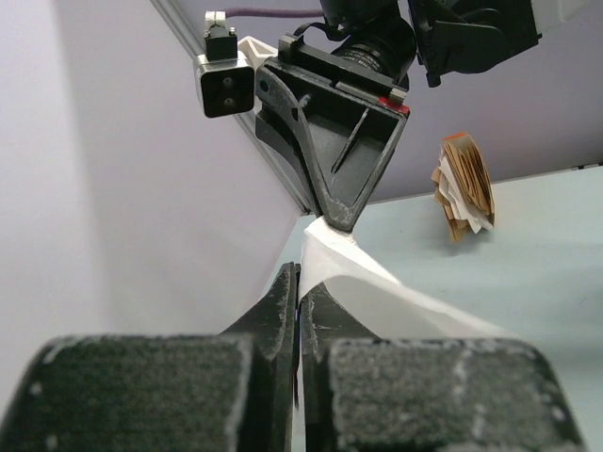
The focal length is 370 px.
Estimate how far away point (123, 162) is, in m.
0.669
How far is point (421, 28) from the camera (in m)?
0.260
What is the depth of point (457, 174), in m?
0.638
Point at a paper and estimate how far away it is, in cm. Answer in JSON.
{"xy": [464, 188], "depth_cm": 63.3}
